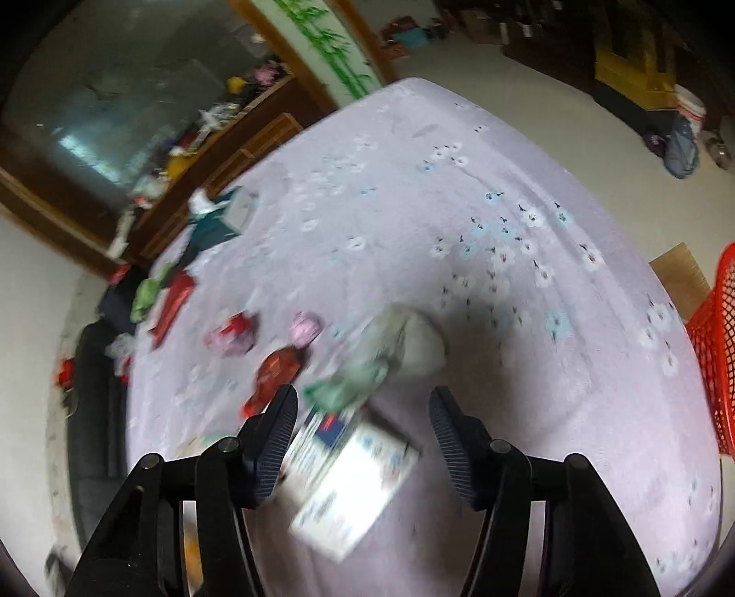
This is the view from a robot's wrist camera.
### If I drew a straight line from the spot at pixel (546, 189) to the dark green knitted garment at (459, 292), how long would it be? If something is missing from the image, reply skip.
skip

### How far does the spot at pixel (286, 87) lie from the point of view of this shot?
675 millimeters, roughly.

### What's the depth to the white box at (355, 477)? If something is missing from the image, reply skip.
Roughly 176 millimeters from the viewpoint.

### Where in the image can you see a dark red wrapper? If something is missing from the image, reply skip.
(275, 371)

